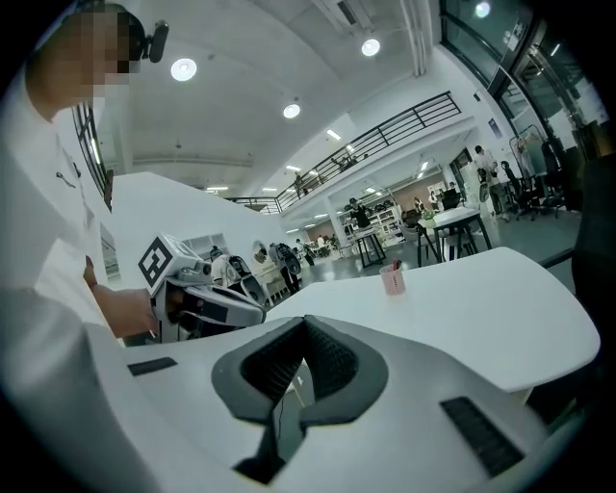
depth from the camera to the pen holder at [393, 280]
around 0.5 meters

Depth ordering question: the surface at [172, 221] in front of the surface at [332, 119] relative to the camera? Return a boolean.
true

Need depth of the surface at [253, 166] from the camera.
around 5.5 meters

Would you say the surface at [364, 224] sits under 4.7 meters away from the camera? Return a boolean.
true

